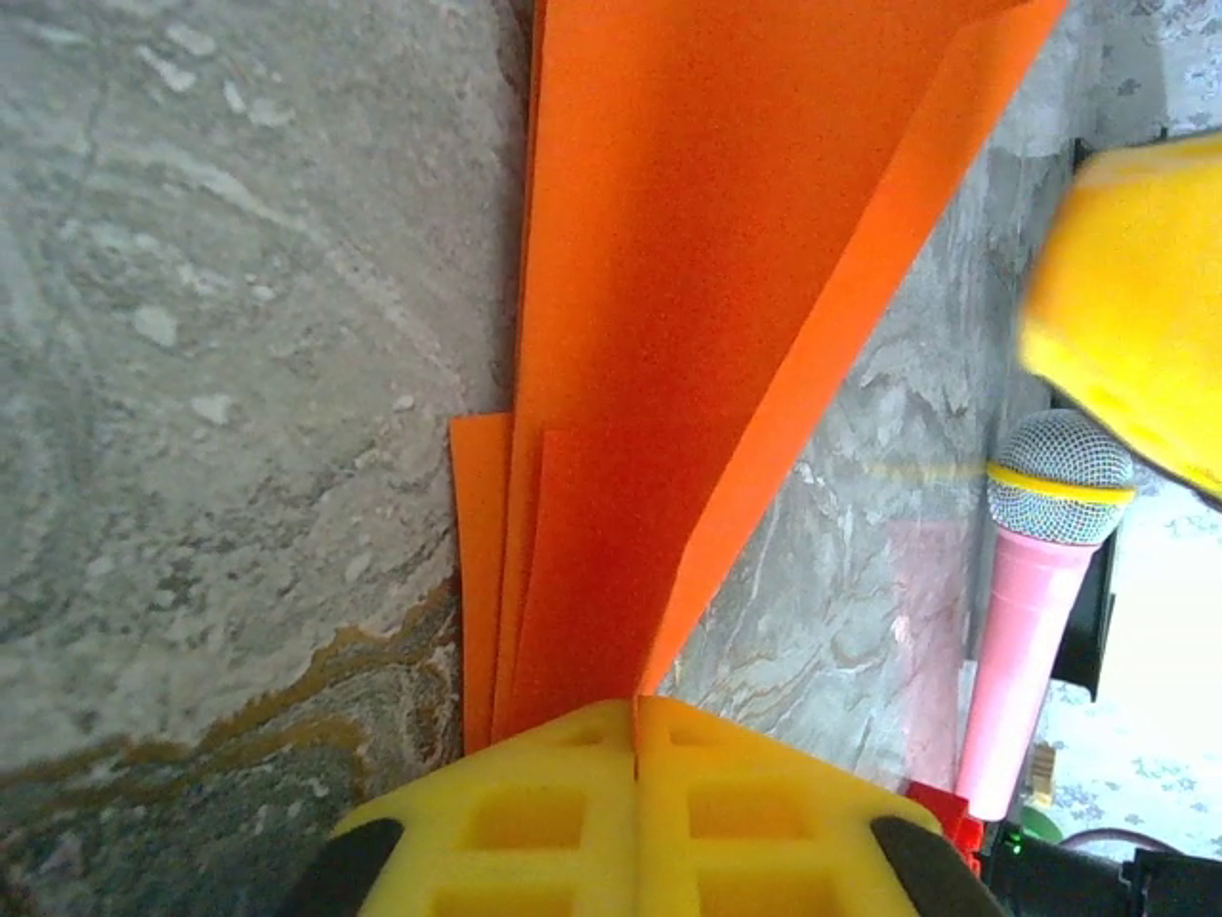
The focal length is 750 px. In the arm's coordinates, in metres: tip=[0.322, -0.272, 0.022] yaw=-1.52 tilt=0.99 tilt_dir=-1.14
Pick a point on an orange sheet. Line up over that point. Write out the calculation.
Orange sheet: pixel (749, 167)
Where the gripper would land: (580, 723)
Offset right in the image ≈ 0.007 m
Offset up in the image ≈ 0.068 m
Image right, in the arm's axes = (cos(yaw), sin(yaw)) = (cos(-1.52), sin(-1.52)) = (0.051, -0.999)
Image up, in the arm's axes = (-sin(yaw), cos(yaw)) = (0.999, 0.051)
Move = offset right * image right + offset up * image up = 0.007 * (0.051, -0.999) + 0.068 * (0.999, 0.051) = (0.068, -0.004) m
Target = tip + move = (0.322, -0.272) + (0.068, -0.004) = (0.390, -0.276) m
Length of the move = sqrt(0.068^2 + (-0.004)^2) = 0.068 m
Lined up already (within 0.02 m)? 0.068 >= 0.02, so no
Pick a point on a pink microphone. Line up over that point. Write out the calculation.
Pink microphone: pixel (1062, 491)
Where the gripper would land: (580, 723)
Offset right in the image ≈ 0.248 m
Offset up in the image ≈ -0.004 m
Image right, in the arm's axes = (cos(yaw), sin(yaw)) = (cos(-1.52), sin(-1.52)) = (0.051, -0.999)
Image up, in the arm's axes = (-sin(yaw), cos(yaw)) = (0.999, 0.051)
Move = offset right * image right + offset up * image up = 0.248 * (0.051, -0.999) + (-0.004) * (0.999, 0.051) = (0.009, -0.248) m
Target = tip + move = (0.322, -0.272) + (0.009, -0.248) = (0.331, -0.520) m
Length of the move = sqrt(0.009^2 + (-0.248)^2) = 0.248 m
Lined up already (within 0.02 m)? 0.248 >= 0.02, so no
